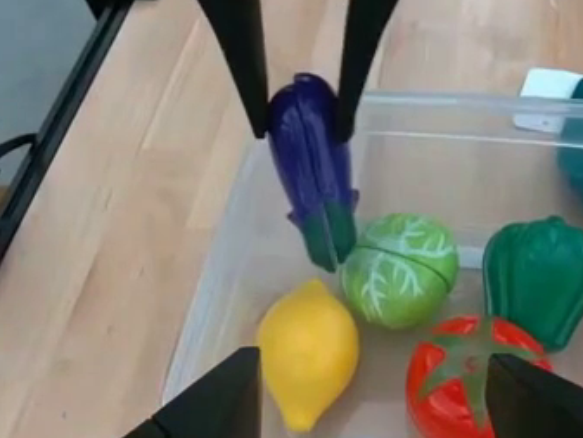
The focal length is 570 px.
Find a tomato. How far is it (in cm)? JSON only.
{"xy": [447, 371], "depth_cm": 20.2}
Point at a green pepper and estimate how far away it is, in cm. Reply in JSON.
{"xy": [547, 264], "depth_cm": 22.3}
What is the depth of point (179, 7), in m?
0.412
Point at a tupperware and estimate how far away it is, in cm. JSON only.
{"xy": [462, 168], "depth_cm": 30.5}
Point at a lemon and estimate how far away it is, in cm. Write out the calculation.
Location: (308, 341)
Edge pixels: (282, 298), (333, 400)
Size in pixels = √((333 − 282)² + (400 − 298)²) = 114 px
True size ≈ 4.7 cm
Depth = focal length × true size ÷ size in pixels = 570 × 4.7 ÷ 114 = 23.5 cm
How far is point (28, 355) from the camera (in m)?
0.286
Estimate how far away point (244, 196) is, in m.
0.244
